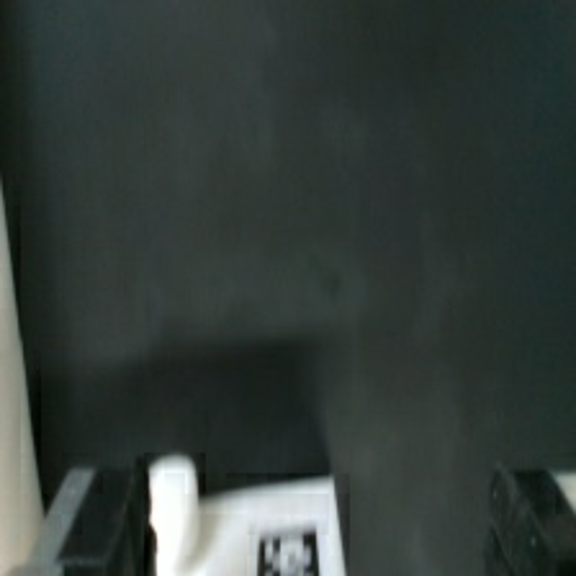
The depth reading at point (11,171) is 143 mm.
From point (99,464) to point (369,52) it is 134 mm.
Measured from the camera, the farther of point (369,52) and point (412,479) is point (412,479).
